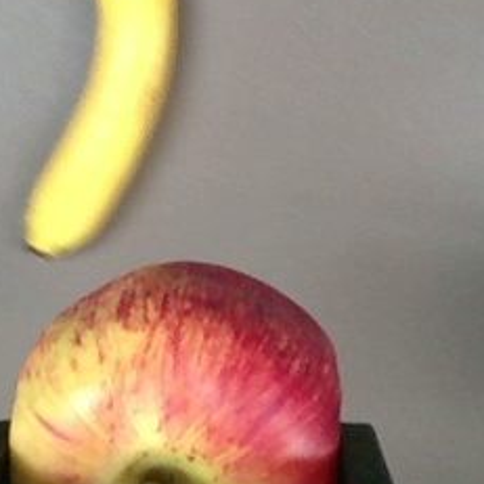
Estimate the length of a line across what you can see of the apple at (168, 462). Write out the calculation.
Real size ≈ 5.7 cm
Opposite edges: (13, 462), (336, 462)
Apparent size = 336 - 13 = 323 px
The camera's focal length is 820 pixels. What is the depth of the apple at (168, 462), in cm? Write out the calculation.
Distance = focal length × real size / apparent size = 820 × 5.7 / 323 = 14.5 cm
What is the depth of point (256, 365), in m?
0.14
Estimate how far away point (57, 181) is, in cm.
40.2
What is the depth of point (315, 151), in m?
0.43
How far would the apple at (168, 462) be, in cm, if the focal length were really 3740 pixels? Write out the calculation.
Distance = focal length × real size / apparent size = 3740 × 5.7 / 323 = 66.0 cm
